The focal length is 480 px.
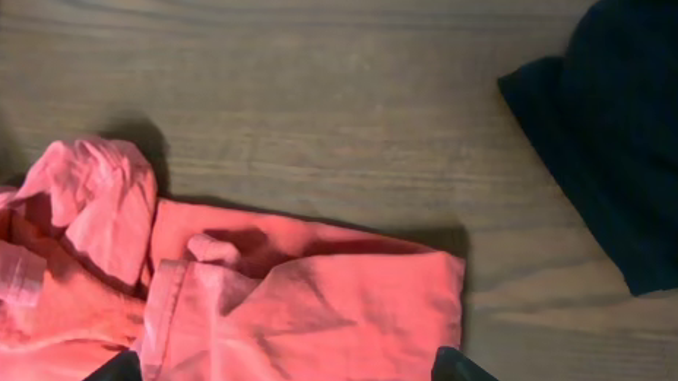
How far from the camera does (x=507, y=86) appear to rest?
32.1 centimetres

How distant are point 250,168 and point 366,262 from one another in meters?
0.115

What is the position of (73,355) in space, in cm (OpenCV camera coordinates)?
(-17.7, 11.0, 29.3)

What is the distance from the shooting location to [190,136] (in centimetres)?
35.6

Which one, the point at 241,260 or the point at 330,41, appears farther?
the point at 330,41

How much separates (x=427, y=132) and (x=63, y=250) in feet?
0.872

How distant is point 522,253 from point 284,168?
166 millimetres

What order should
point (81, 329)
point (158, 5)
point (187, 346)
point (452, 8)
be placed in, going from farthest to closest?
point (158, 5) > point (452, 8) > point (81, 329) > point (187, 346)

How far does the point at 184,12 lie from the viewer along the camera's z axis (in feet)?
1.251

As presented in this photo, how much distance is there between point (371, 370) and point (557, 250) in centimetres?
13.7

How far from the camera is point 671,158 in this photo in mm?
289

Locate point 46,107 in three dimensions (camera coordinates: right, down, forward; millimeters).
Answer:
(-251, -72, 382)

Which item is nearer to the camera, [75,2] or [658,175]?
[658,175]

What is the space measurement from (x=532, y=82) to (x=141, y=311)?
0.962 feet

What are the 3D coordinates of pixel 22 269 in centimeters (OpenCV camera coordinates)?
(-20.4, 5.1, 28.1)

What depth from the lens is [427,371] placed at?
267 mm

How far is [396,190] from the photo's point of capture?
32.6 centimetres

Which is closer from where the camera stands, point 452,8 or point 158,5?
point 452,8

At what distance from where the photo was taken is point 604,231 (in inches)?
11.47

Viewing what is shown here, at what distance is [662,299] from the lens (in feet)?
0.954

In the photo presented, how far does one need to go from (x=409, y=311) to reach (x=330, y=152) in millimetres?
124

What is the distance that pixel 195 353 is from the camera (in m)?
0.268

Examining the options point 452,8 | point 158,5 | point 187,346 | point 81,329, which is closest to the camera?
point 187,346
